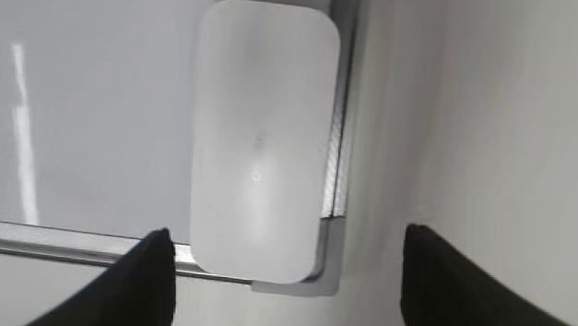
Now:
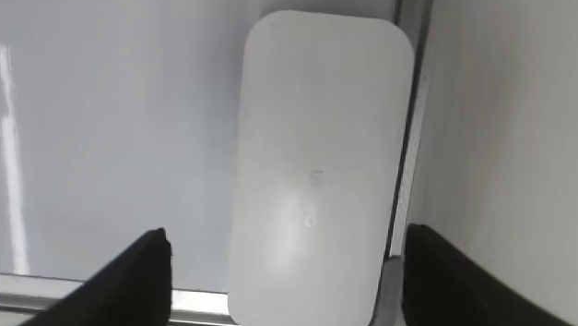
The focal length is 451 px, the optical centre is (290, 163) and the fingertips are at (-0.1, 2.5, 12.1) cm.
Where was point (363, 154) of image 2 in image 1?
[300, 122]
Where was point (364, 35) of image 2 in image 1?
[299, 20]
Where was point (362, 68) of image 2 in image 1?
[298, 49]
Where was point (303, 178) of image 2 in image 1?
[249, 143]
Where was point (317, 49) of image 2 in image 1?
[260, 31]
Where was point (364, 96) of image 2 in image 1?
[300, 72]
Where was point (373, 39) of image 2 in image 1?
[306, 24]
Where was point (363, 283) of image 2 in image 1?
[305, 235]
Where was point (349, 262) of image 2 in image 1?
[292, 216]
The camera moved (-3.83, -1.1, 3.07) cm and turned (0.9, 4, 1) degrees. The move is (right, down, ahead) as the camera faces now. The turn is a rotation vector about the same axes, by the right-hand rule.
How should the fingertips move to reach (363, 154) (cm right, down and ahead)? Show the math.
Match in image 1: (300, 122)
Lens distortion: small
Corrected for the turn = (300, 122) rotated by (-0.9, -4, -1) degrees = (268, 129)
Disparity in x = 268 − 363 = -95 px
Pixels from centre = 268 − 290 = -22 px
Depth = (focal length × move right − pixels from centre × move ahead) ÷ disparity = (451 × (-3.83) − (-22) × 3.07) ÷ (-95) = (-1727.33 − (-67.54)) ÷ (-95) = -1659.79 ÷ (-95) = 17.5 cm
Right of the camera = (x − centre x) × depth ÷ focal length = (363 − 290) × 17.5 ÷ 451 = 2.8 cm
Down from the camera = (y − centre y) × depth ÷ focal length = (154 − 163) × 17.5 ÷ 451 = -0.3 cm
From the fingertips = (right, down, depth) − fingertips = (2.8, -0.3, 17.5) − (-0.1, 2.5, 12.1) = (2.9, -2.8, 5.4) cm
Is that point where the fingertips would close? no
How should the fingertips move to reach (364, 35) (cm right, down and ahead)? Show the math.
Match in image 1: (299, 20)
Lens distortion: small
Corrected for the turn = (299, 20) rotated by (-0.9, -4, -1) degrees = (265, 28)
Disparity in x = 265 − 364 = -99 px
Pixels from centre = 265 − 290 = -25 px
Depth = (focal length × move right − pixels from centre × move ahead) ÷ disparity = (451 × (-3.83) − (-25) × 3.07) ÷ (-99) = (-1727.33 − (-76.75)) ÷ (-99) = -1650.58 ÷ (-99) = 16.7 cm
Right of the camera = (x − centre x) × depth ÷ focal length = (364 − 290) × 16.7 ÷ 451 = 2.7 cm
Down from the camera = (y − centre y) × depth ÷ focal length = (35 − 163) × 16.7 ÷ 451 = -4.7 cm
From the fingertips = (right, down, depth) − fingertips = (2.7, -4.7, 16.7) − (-0.1, 2.5, 12.1) = (2.8, -7.2, 4.6) cm
Is that point where the fingertips would close? no
